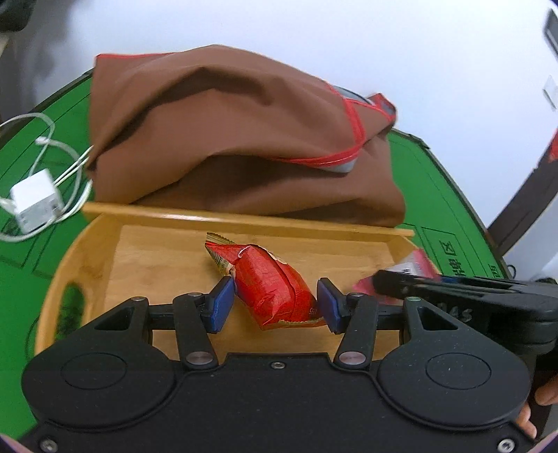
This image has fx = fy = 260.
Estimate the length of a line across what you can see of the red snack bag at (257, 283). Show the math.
Actual span ≈ 3.4 cm
Endpoints: (239, 297), (286, 263)
Apparent span = √((286 - 239)² + (297 - 263)²) = 58 px
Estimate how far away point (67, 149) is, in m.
0.266
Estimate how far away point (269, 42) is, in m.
0.517
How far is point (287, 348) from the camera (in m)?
0.182
